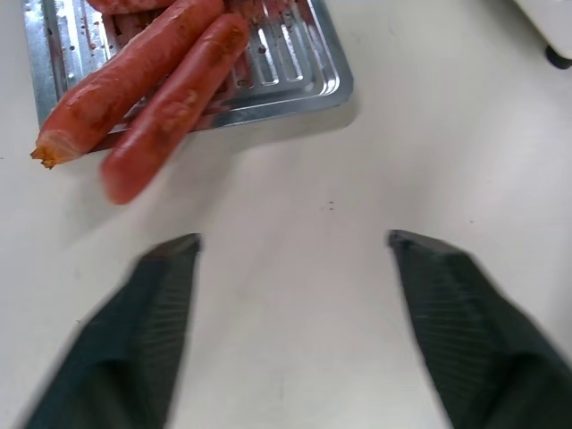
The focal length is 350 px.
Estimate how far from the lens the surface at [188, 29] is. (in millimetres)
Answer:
Depth: 152 mm.
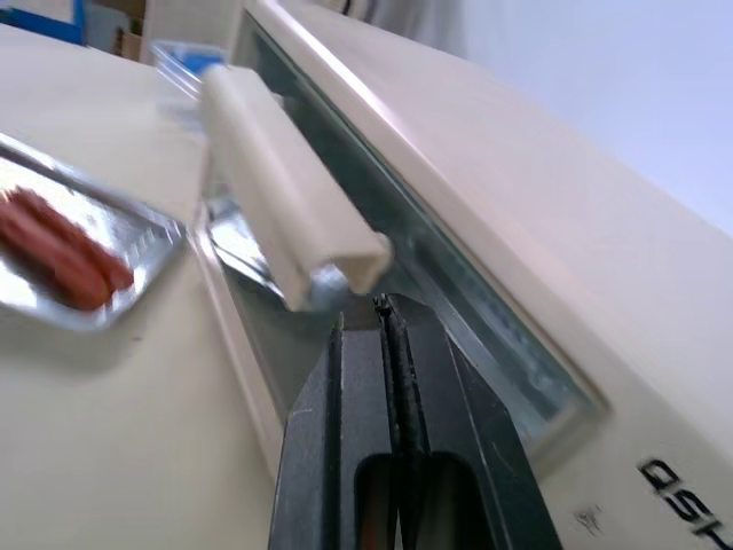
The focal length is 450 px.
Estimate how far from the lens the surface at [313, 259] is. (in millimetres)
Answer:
Depth: 112 mm.
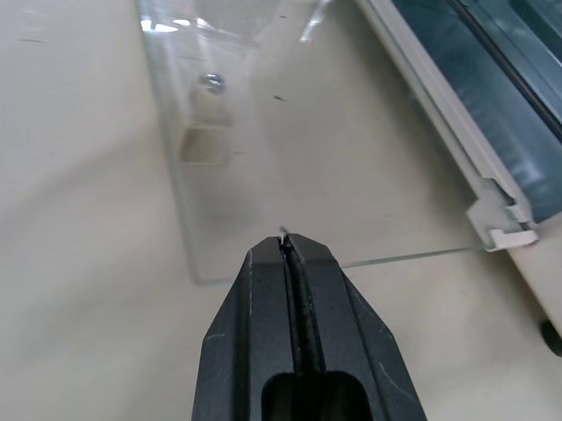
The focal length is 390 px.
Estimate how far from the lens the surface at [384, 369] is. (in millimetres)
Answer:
Depth: 61 mm.
